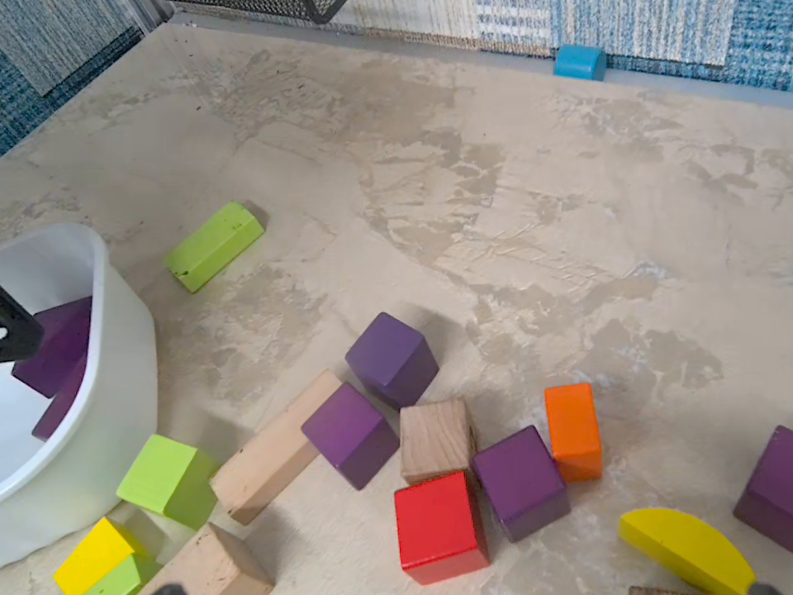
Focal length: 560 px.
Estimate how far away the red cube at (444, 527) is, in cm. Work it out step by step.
Physical span ≈ 3.3 cm
Opposite edges: (399, 540), (480, 517)
Span in pixels = √((480 - 399)² + (540 - 517)²) = 84 px
Distance from the camera = focal length × physical span / span in pixels = 560 × 3.3 / 84 = 22.0 cm
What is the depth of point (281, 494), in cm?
27.4
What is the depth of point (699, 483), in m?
0.235
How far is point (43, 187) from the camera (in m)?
0.480
